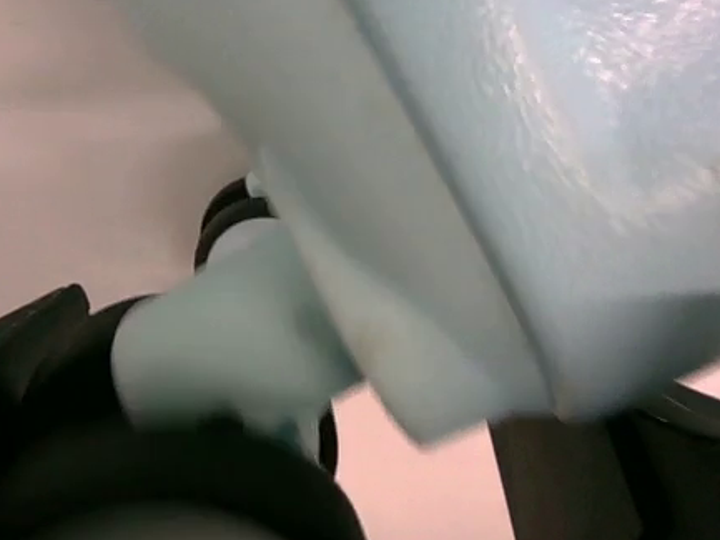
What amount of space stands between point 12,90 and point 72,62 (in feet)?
0.101

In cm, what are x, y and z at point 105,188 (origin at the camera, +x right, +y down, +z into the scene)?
(-11.8, -3.8, 29.2)

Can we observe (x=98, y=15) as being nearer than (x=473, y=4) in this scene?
No

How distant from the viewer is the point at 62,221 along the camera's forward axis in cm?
29.4

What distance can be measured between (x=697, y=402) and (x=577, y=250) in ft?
0.117

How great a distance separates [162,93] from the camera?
0.933 ft

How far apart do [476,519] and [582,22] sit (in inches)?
12.68

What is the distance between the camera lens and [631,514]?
8.3 centimetres

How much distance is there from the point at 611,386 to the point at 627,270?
0.016m

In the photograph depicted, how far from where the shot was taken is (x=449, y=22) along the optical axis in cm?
6.2

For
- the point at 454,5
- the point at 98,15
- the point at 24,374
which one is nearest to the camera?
the point at 454,5

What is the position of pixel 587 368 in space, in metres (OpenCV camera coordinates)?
(0.024, 0.010, 0.074)

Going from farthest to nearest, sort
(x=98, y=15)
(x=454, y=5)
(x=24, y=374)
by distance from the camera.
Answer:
(x=98, y=15)
(x=24, y=374)
(x=454, y=5)

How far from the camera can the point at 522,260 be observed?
67 millimetres

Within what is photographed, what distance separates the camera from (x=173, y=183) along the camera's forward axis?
29.4 cm

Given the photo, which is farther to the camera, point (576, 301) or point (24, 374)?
point (24, 374)

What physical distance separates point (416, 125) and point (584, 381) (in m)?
0.034

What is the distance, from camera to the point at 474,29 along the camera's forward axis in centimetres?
6.2

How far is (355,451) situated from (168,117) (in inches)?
7.29

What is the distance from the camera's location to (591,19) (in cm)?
6.4

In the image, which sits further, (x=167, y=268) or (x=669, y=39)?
(x=167, y=268)

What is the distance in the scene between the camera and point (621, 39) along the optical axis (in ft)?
0.212

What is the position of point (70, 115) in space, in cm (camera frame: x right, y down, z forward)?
(-13.2, -7.0, 28.3)
